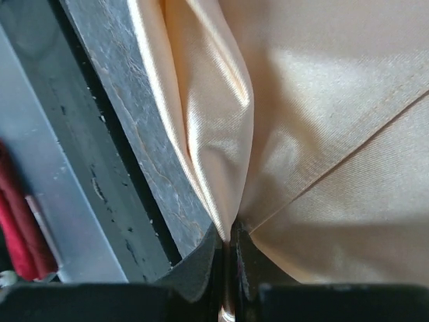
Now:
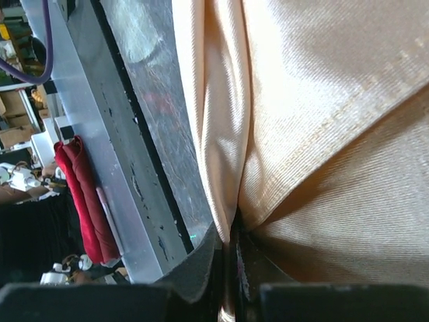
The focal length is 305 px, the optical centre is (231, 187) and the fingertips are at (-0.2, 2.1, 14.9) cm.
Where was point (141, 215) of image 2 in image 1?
[101, 220]
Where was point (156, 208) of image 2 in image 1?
[125, 210]
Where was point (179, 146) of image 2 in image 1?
[167, 143]
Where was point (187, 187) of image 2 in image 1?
[174, 184]
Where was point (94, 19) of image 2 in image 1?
[45, 5]
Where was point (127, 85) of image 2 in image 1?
[93, 81]
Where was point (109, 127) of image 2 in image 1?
[60, 127]
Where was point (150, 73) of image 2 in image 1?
[132, 69]
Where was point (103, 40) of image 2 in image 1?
[59, 31]
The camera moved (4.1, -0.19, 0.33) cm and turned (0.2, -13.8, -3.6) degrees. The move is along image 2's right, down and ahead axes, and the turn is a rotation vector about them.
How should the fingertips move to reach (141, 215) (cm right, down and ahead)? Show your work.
Match in image 1: (101, 220)
Lens distortion: small
With the camera's turn undone = (101, 220) rotated by (-0.2, 13.8, 3.6) degrees = (179, 213)
Disparity in x = 179 - 141 = 38 px
Pixels from centre = 179 - 231 = -52 px
Depth = (focal length * move right - pixels from centre * move ahead) / disparity = (305 * 4.1 - (-52) * 0.33) / 38 = (1250.5 - (-17.16)) / 38 = 1267.66 / 38 = 33.4 cm
Right of the camera = (x - centre x) * depth / focal length = (141 - 231) * 33.4 / 305 = -9.9 cm
Down from the camera = (y - centre y) * depth / focal length = (215 - 187) * 33.4 / 305 = 3.1 cm
From the fingertips = (right, down, depth) - fingertips = (-9.9, 3.1, 33.4) - (-0.2, 2.1, 14.9) = (-9.7, 1.0, 18.5) cm
Between the fingers? no
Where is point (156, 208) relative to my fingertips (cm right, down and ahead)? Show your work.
Match in image 1: (125, 210)
Lens distortion: small
With the camera's turn undone = (125, 210) rotated by (-0.2, 13.8, 3.6) degrees = (201, 206)
Disparity in x = 201 - 156 = 45 px
Pixels from centre = 201 - 231 = -30 px
Depth = (focal length * move right - pixels from centre * move ahead) / disparity = (305 * 4.1 - (-30) * 0.33) / 45 = (1250.5 - (-9.9)) / 45 = 1260.4 / 45 = 28.0 cm
Right of the camera = (x - centre x) * depth / focal length = (156 - 231) * 28.0 / 305 = -6.9 cm
Down from the camera = (y - centre y) * depth / focal length = (208 - 187) * 28.0 / 305 = 1.9 cm
From the fingertips = (right, down, depth) - fingertips = (-6.9, 1.9, 28.0) - (-0.2, 2.1, 14.9) = (-6.7, -0.2, 13.1) cm
Between the fingers? no
